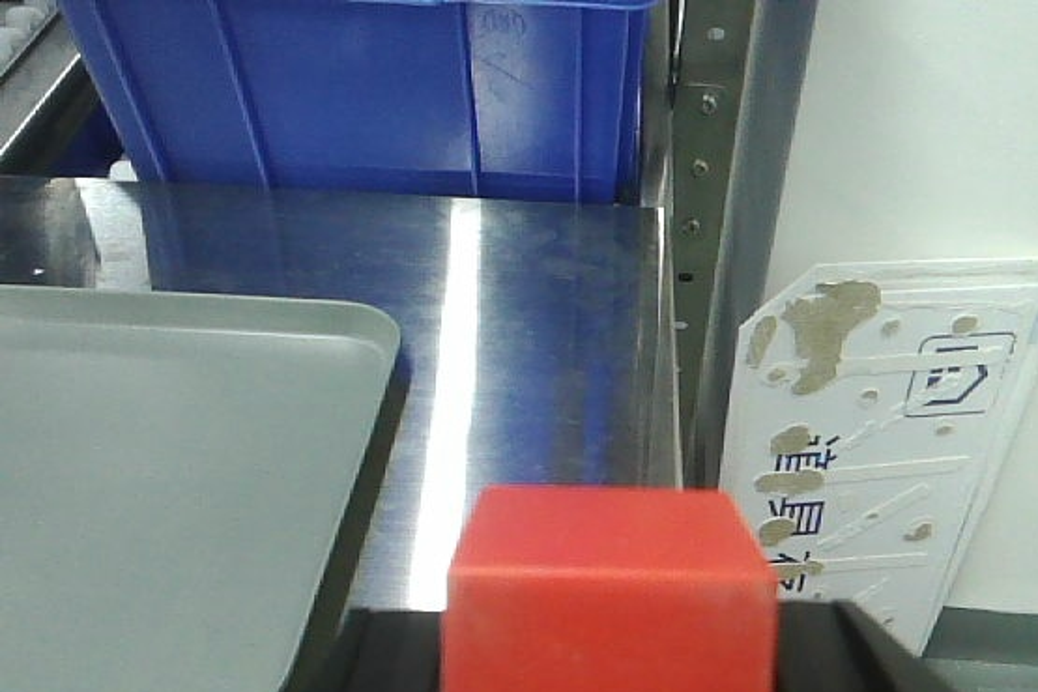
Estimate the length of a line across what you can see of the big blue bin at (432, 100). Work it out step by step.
Real size ≈ 31.2 cm
Edges: (105, 100), (638, 100)
Size in pixels = 638 − 105 = 533 px
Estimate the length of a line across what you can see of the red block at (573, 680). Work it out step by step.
Real size ≈ 3.2 cm
Edges: (444, 677), (771, 685)
Size in pixels = √((771 − 444)² + (685 − 677)²) = 327 px
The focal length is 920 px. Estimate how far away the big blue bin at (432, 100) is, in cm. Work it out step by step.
Depth = focal length × real size / size in pixels = 920 × 31.2 / 533 = 53.9 cm
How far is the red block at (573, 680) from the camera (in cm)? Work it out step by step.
Depth = focal length × real size / size in pixels = 920 × 3.2 / 327 = 9.0 cm
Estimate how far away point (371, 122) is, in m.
0.550
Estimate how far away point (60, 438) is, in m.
0.388
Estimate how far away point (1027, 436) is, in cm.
98.2
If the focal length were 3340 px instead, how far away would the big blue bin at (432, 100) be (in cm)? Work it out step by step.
Depth = focal length × real size / size in pixels = 3340 × 31.2 / 533 = 195.5 cm
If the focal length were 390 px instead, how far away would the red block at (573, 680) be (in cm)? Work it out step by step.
Depth = focal length × real size / size in pixels = 390 × 3.2 / 327 = 3.8 cm
